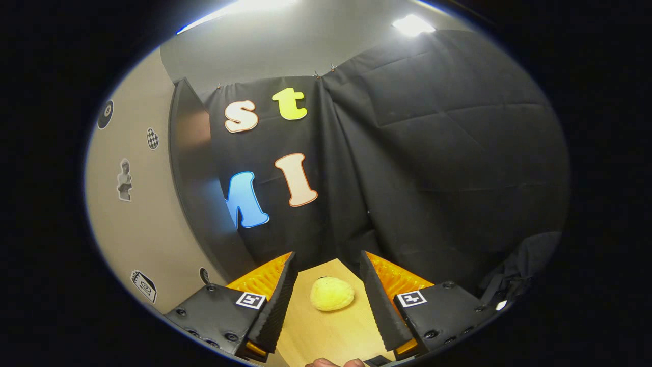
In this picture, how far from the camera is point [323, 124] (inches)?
~12.1 inches
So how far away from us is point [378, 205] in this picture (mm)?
~277 millimeters
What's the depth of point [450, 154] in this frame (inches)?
~7.0 inches
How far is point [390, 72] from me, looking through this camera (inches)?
~7.8 inches
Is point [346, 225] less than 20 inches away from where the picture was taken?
yes
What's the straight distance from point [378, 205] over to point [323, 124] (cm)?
~20.7 centimeters
